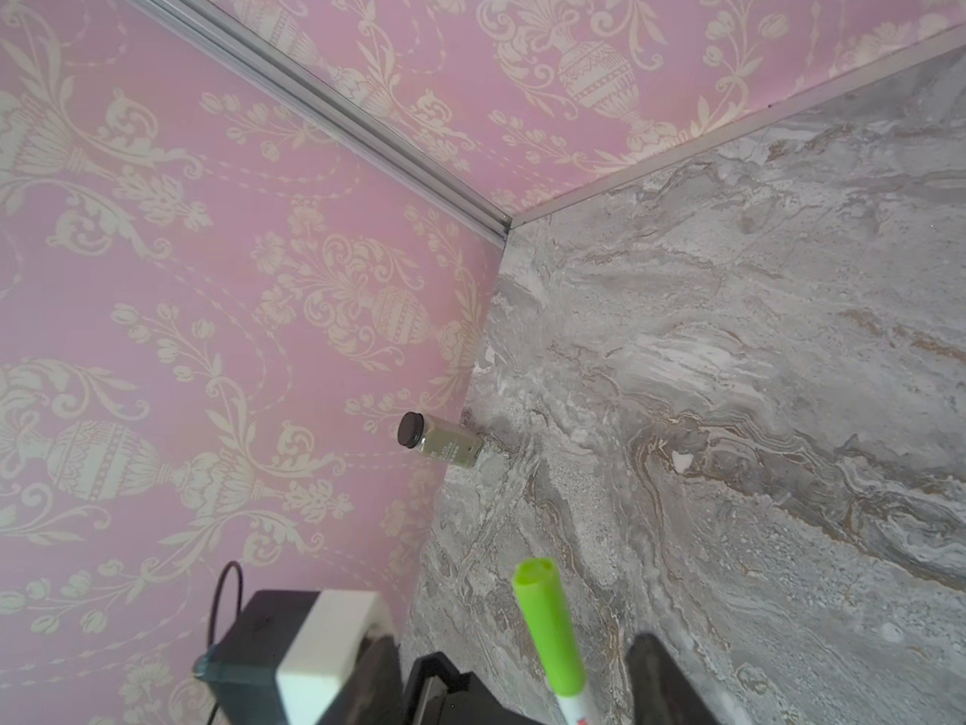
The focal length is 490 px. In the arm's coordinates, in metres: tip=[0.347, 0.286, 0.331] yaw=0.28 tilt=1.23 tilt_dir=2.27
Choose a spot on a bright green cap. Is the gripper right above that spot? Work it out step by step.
Bright green cap: at (539, 592)
Spot straight below the gripper: (936, 695)
Error right in the image ≈ -0.012 m
Error up in the image ≈ 0.016 m
Image right, in the arm's axes = (cos(yaw), sin(yaw)) = (cos(0.28), sin(0.28)) = (0.961, 0.276)
Image up, in the arm's axes = (-sin(yaw), cos(yaw)) = (-0.276, 0.961)
Move = error right × image right + error up × image up = -0.012 × (0.961, 0.276) + 0.016 × (-0.276, 0.961) = (-0.016, 0.012) m
Goal = tip + move = (0.347, 0.286) + (-0.016, 0.012) = (0.331, 0.298) m
Length of the move = √((-0.016)² + 0.012²) = 0.02000 m
Lined up (within 0.02 m)? 0.02000 ≥ 0.02, so no
